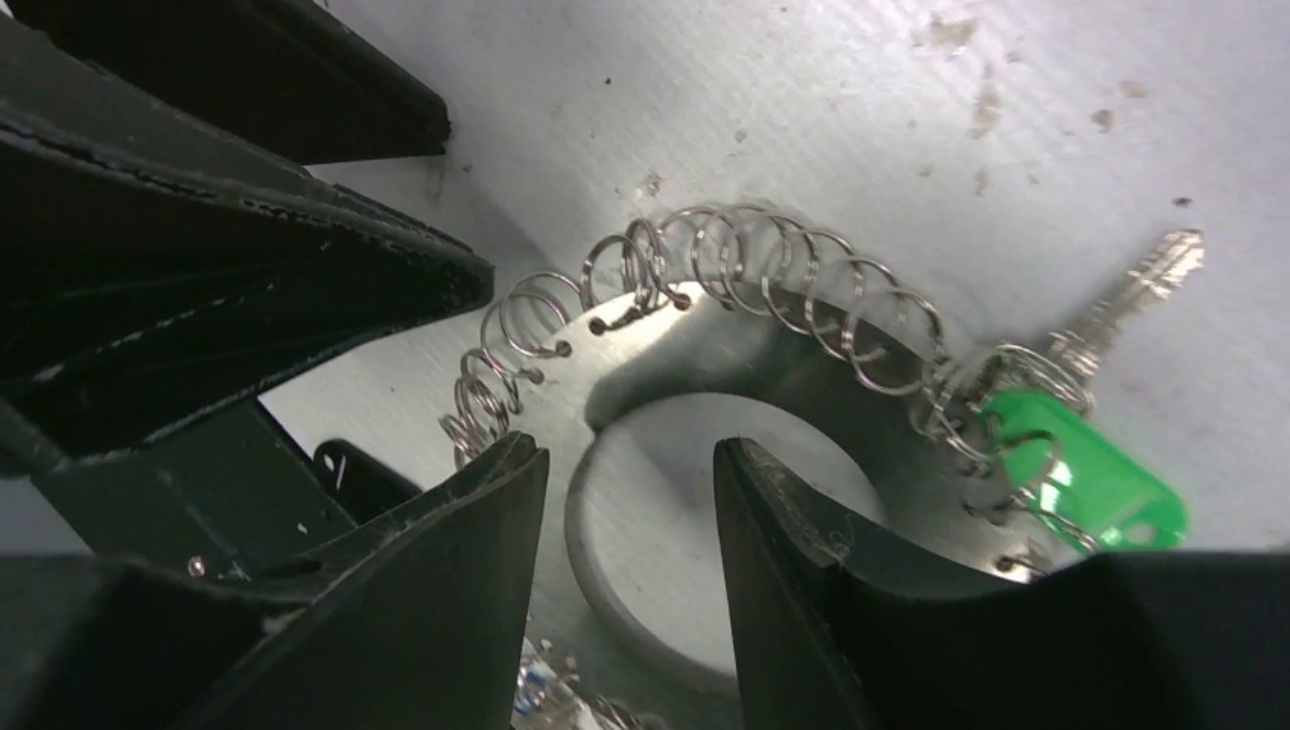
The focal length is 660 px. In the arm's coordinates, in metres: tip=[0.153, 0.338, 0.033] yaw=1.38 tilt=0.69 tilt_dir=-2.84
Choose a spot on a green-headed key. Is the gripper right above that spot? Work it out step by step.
Green-headed key: at (1089, 485)
Spot straight below the gripper: (663, 409)
Offset right in the image ≈ 0.097 m
Offset up in the image ≈ -0.005 m
Image right, in the arm's axes = (cos(yaw), sin(yaw)) = (cos(1.38), sin(1.38)) = (0.190, 0.982)
Image up, in the arm's axes = (-sin(yaw), cos(yaw)) = (-0.982, 0.190)
Move = offset right × image right + offset up × image up = 0.097 × (0.190, 0.982) + (-0.005) × (-0.982, 0.190) = (0.023, 0.094) m
Goal = tip + move = (0.153, 0.338) + (0.023, 0.094) = (0.176, 0.432) m
Length of the move = √(0.023² + 0.094²) = 0.097 m
Lined up (within 0.02 m)? 0.097 ≥ 0.02, so no
